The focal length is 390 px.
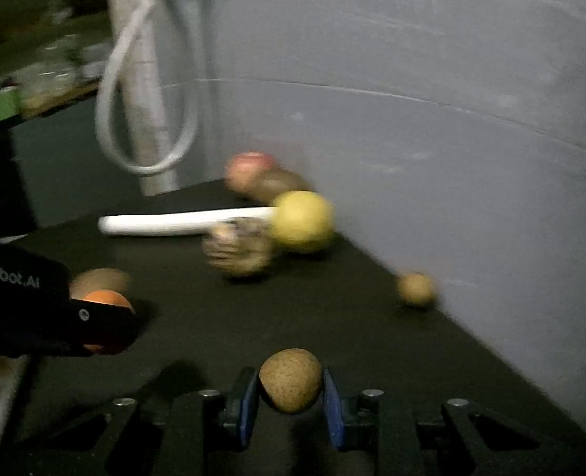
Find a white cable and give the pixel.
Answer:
(106, 103)

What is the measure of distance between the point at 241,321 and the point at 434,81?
21.1 centimetres

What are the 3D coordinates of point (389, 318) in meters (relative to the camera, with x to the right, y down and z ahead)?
(0.068, 0.056, 0.266)

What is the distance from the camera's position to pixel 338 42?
0.30m

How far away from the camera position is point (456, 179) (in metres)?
0.23

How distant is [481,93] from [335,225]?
223mm

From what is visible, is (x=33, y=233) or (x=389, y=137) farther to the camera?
(x=33, y=233)

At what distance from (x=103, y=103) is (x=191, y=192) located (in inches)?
9.03

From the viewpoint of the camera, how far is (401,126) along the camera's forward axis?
26.8 cm

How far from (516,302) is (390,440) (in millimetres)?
179

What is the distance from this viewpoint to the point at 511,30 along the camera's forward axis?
0.16 metres

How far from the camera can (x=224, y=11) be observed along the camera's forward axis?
516mm

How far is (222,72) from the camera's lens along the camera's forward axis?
0.59 meters

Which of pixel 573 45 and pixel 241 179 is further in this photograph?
pixel 241 179

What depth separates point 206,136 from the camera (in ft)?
2.51

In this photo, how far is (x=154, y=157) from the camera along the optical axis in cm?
76.5

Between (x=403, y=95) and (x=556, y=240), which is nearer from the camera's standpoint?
(x=556, y=240)

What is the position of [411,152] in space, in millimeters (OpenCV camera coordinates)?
(83, -62, 265)
